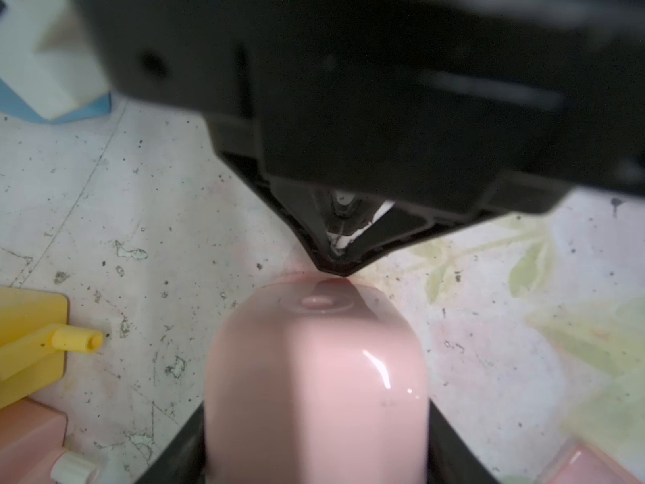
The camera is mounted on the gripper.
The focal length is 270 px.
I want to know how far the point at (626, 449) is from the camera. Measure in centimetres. 12.6 cm, roughly.
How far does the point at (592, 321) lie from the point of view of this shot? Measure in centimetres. Estimated at 12.6 cm.
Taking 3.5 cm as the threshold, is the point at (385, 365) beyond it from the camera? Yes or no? yes
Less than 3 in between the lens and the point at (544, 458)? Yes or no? no
